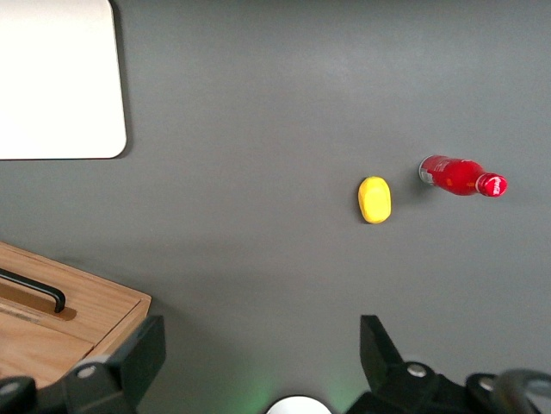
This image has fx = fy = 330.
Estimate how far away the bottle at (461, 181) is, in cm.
47.6
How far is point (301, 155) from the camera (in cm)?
57.2
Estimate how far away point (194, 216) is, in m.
0.599
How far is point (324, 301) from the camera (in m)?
0.628
